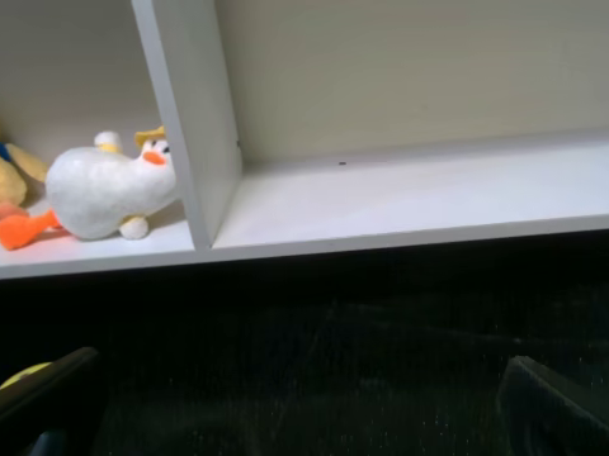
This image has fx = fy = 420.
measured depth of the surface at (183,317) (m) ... 0.390
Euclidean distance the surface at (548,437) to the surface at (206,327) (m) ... 0.327
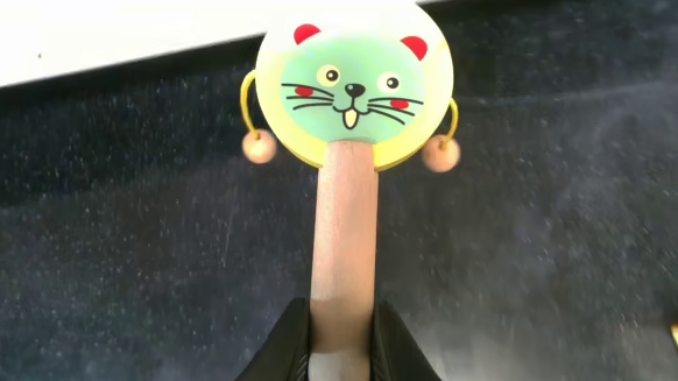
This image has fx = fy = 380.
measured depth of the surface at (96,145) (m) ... 0.255
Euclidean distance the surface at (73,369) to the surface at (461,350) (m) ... 0.223
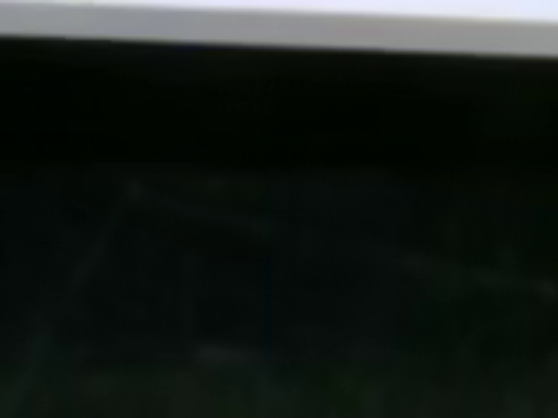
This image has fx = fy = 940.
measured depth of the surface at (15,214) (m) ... 0.327
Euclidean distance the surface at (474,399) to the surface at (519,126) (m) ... 0.155
